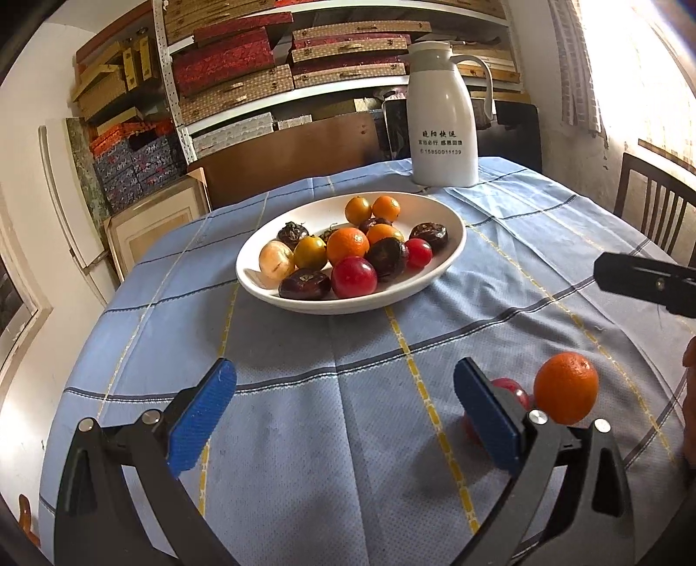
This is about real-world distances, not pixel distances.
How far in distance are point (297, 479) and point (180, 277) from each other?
1.161 ft

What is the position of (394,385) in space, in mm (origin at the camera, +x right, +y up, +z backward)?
(34, -67, -171)

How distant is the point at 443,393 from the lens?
157 millimetres

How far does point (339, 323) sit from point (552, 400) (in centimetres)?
17.5

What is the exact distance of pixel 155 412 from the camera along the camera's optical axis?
0.063m

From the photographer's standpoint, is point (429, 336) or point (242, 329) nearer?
point (429, 336)

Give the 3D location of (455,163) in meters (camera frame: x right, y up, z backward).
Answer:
(0.203, 0.224, -0.422)

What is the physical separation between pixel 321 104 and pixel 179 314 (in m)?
1.211

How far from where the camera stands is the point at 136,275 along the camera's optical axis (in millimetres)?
408

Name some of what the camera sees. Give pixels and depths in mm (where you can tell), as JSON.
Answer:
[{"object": "white oval plate", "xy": [452, 252]}, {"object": "wooden chair", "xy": [652, 209]}, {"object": "white thermos jug", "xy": [444, 118], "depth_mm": 382}, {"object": "red plum", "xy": [511, 387]}]

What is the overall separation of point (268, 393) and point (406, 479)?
0.114m

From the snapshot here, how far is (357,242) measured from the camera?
0.799 ft

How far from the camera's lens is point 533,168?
1157mm

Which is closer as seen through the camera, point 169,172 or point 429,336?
point 429,336

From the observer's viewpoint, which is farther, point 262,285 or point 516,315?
point 262,285

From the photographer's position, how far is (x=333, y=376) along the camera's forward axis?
0.186m

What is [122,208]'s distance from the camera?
41.10 inches

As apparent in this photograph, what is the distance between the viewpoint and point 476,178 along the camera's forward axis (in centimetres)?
45.2
